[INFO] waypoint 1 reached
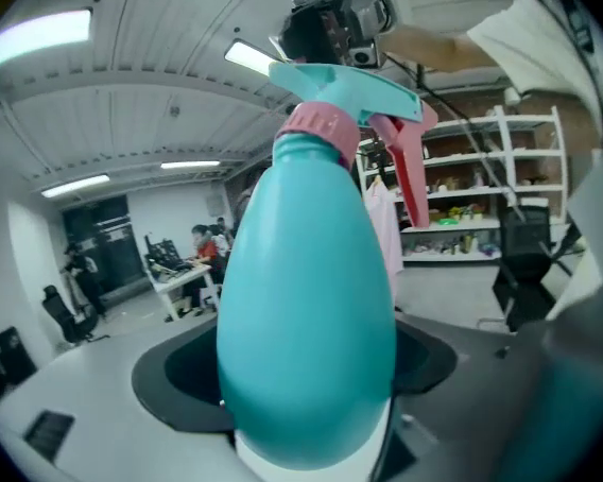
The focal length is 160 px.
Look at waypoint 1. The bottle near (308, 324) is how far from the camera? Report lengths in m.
0.05
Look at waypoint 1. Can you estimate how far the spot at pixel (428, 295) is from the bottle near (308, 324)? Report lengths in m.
2.42
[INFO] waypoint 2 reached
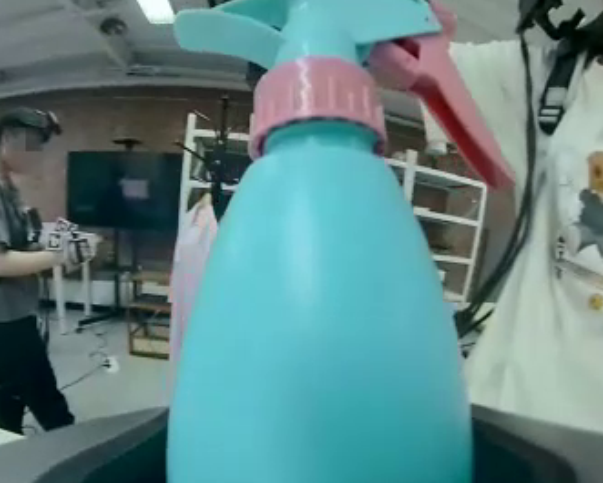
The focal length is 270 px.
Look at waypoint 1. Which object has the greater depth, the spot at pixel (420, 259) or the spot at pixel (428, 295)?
spot at pixel (420, 259)
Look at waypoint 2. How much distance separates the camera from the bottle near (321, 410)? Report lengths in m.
0.05
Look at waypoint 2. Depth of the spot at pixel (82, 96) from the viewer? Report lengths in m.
2.81
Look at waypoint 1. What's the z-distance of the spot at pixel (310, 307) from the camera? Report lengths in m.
0.06
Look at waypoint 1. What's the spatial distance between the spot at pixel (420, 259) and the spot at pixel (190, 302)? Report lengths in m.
3.66
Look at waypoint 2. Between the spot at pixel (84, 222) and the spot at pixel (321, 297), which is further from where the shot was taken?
spot at pixel (84, 222)
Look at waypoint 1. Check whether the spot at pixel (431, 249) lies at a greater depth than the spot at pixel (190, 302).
Yes.
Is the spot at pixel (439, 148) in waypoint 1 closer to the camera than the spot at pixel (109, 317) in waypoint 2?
Yes.
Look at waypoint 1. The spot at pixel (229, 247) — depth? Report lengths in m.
2.45
